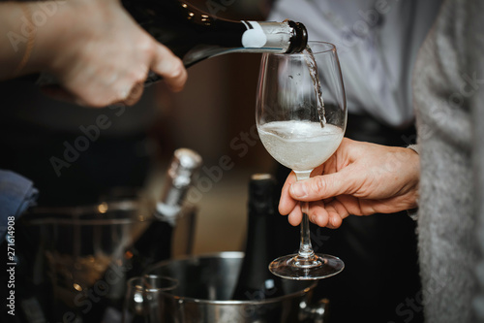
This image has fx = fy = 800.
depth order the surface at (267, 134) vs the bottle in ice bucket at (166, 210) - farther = bottle in ice bucket at (166, 210)
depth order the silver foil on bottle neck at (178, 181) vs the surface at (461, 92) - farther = silver foil on bottle neck at (178, 181)
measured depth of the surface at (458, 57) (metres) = 0.708
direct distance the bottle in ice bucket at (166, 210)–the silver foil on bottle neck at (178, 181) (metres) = 0.042
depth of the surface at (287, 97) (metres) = 0.842
